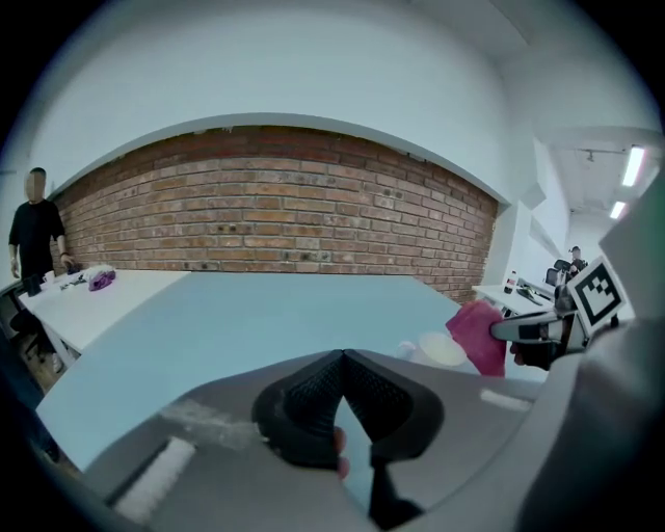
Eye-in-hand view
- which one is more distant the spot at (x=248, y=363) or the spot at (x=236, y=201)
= spot at (x=236, y=201)
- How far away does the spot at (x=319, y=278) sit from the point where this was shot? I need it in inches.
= 28
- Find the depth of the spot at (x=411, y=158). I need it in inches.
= 26
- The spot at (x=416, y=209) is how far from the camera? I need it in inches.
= 30
